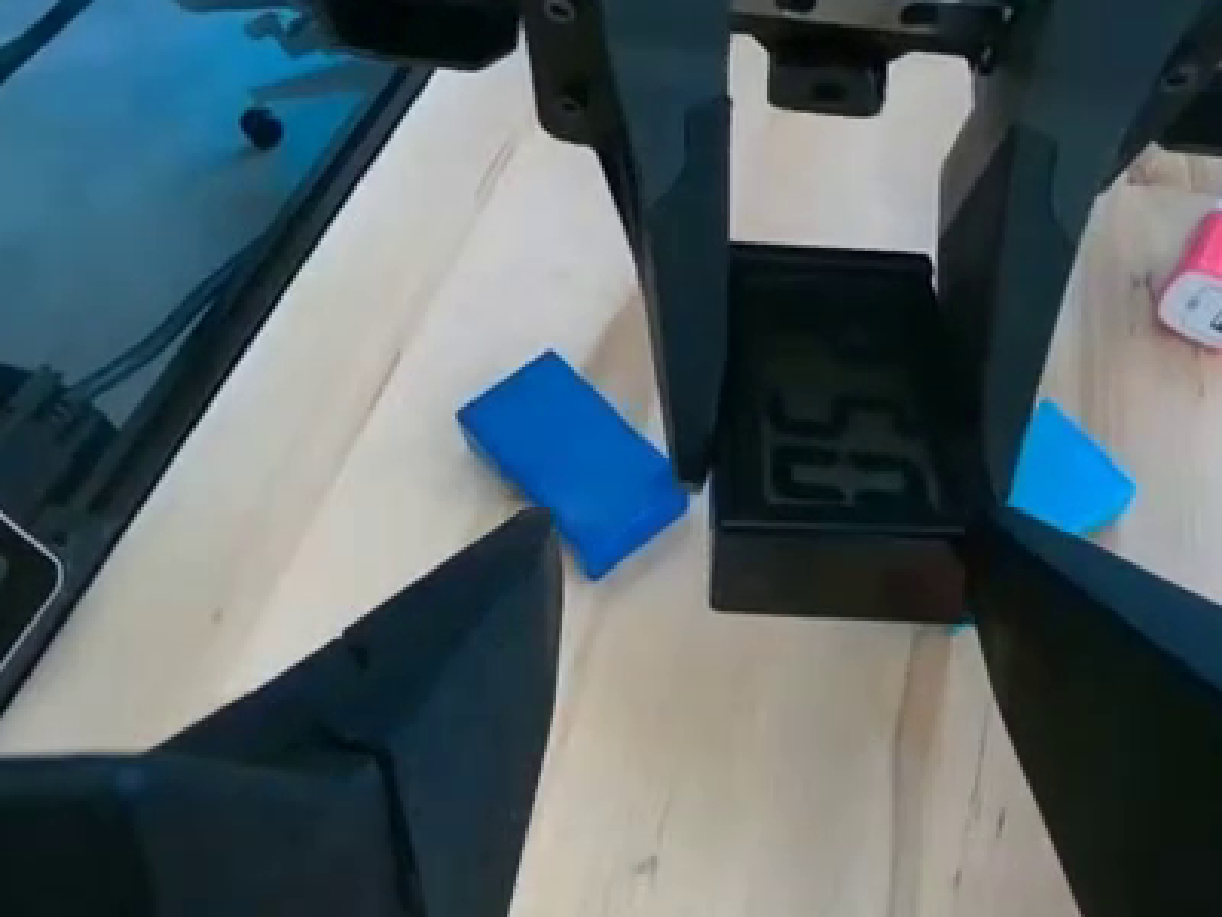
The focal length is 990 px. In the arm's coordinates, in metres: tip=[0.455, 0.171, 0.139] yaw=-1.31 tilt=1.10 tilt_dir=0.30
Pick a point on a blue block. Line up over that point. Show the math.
Blue block: pixel (572, 460)
Where the gripper would land: (789, 552)
Error right in the image ≈ -0.052 m
Error up in the image ≈ 0.102 m
Image right, in the arm's axes = (cos(yaw), sin(yaw)) = (cos(-1.31), sin(-1.31)) = (0.258, -0.966)
Image up, in the arm's axes = (-sin(yaw), cos(yaw)) = (0.966, 0.258)
Move = error right × image right + error up × image up = -0.052 × (0.258, -0.966) + 0.102 × (0.966, 0.258) = (0.085, 0.077) m
New position = tip + move = (0.455, 0.171) + (0.085, 0.077) = (0.540, 0.248) m
Distance to move = √(0.085² + 0.077²) = 0.115 m
Lined up before the move (within 0.02 m)? 0.115 ≥ 0.02, so no
